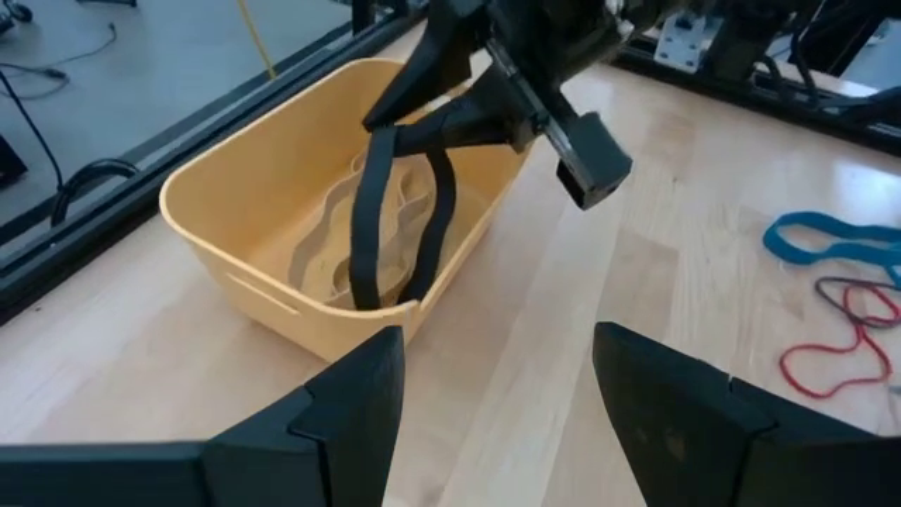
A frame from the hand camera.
Input: The yellow bin @ [240, 197] — how far ahead of the fingertips along the approach axis?
Output: 0.17 m.
Input: Which way must you shift to be aligned with the yellow bin @ [240, 197]: left or right?
Output: Left.
